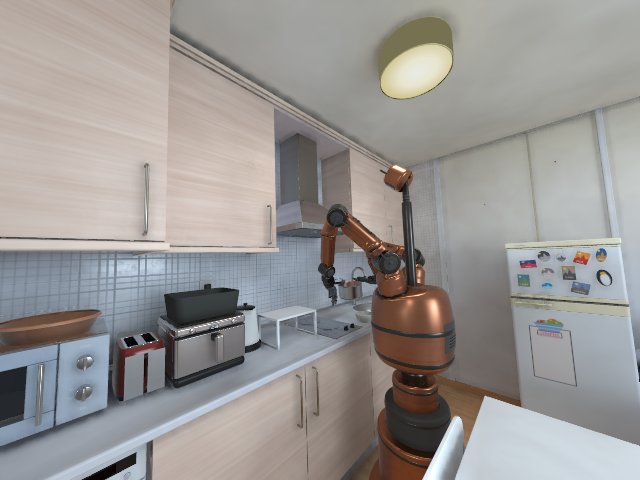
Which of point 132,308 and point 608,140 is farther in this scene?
point 608,140

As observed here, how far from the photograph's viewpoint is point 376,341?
44.91 inches

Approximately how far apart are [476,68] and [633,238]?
1636 mm

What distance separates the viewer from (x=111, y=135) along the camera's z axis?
67.0cm

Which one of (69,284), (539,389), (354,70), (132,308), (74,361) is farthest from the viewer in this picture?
(539,389)

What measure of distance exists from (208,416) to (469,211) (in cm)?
254.3

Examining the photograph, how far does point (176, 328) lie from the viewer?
87.3 cm

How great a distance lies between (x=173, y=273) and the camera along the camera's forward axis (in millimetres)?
1247

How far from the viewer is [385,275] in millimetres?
1066

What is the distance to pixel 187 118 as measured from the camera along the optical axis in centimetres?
104.0

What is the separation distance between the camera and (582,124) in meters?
1.75

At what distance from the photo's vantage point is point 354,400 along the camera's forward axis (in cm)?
136.2

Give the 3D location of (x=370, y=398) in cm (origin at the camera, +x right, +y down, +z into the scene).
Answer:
(33.2, 104.3, 148.3)

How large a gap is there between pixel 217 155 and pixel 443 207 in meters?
2.24

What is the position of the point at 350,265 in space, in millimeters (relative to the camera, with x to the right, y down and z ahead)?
(329, 275, 2428)

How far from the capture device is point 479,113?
170.3cm

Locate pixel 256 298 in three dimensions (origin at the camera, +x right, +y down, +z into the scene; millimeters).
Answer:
(-450, 415, 1598)

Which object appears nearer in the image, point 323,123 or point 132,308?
point 132,308

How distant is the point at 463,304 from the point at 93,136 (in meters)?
2.80

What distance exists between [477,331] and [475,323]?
0.07 m

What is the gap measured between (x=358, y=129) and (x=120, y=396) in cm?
207.9

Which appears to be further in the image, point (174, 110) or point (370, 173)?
point (370, 173)

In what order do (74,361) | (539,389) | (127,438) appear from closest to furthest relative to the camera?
1. (127,438)
2. (74,361)
3. (539,389)
